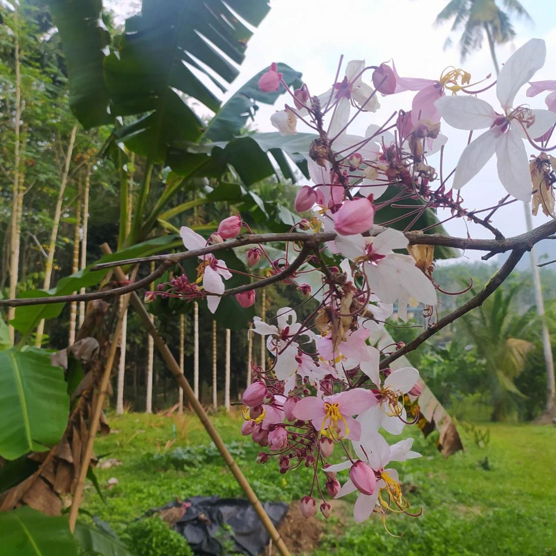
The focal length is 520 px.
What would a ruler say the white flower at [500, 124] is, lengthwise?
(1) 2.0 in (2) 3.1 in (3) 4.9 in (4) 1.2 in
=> 2
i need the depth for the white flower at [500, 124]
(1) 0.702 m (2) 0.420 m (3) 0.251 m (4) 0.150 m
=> 3
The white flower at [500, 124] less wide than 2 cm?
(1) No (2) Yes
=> 1
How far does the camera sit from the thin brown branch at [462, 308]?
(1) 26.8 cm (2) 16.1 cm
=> 1
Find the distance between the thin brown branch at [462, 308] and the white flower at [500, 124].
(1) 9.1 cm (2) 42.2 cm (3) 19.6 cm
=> 1
